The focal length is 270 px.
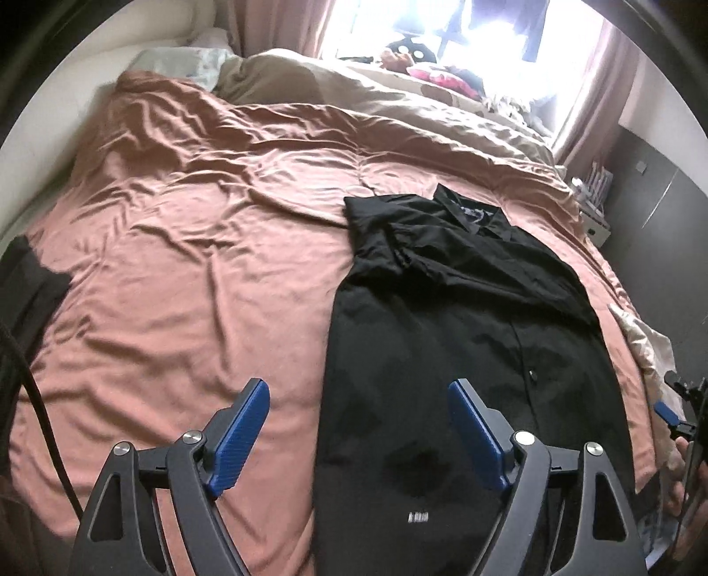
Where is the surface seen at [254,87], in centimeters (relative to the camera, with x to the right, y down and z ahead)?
(-33.6, -72.4, 63.4)

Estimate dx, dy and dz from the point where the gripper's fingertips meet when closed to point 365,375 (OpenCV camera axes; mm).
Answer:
(9, 28, 113)

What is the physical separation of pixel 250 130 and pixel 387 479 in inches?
28.66

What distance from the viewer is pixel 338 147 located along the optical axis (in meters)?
0.600

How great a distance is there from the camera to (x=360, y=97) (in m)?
0.757

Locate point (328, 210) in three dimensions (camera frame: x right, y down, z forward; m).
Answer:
(-0.045, -0.157, 0.425)

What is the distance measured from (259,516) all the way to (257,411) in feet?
0.460

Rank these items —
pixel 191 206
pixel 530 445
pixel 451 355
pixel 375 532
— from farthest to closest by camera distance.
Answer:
pixel 191 206
pixel 451 355
pixel 375 532
pixel 530 445

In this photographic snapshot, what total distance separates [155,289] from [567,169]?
6.513 feet

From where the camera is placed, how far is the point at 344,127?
61.6cm

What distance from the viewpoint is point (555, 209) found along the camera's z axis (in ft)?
2.135

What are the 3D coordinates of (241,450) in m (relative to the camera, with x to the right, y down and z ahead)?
(-0.040, 0.050, 0.079)

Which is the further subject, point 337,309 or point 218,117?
point 218,117

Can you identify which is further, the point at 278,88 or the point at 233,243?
the point at 278,88

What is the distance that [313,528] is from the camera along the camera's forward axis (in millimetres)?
154

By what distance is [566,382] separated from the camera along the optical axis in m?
0.278

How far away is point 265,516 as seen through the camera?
0.157 meters

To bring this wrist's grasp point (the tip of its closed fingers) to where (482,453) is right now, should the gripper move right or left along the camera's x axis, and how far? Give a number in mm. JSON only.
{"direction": "right", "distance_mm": 42}

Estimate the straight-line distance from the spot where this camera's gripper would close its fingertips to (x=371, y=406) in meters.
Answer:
0.109

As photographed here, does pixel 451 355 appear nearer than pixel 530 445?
No

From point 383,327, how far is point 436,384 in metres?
0.082

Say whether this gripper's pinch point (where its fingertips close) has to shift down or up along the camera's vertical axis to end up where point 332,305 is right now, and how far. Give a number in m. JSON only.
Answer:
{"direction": "up", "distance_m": 0.036}

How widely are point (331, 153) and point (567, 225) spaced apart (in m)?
0.745

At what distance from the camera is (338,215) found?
0.421 meters

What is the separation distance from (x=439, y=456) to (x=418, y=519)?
0.198 feet

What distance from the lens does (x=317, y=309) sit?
29.6 centimetres

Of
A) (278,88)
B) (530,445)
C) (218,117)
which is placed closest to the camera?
(530,445)
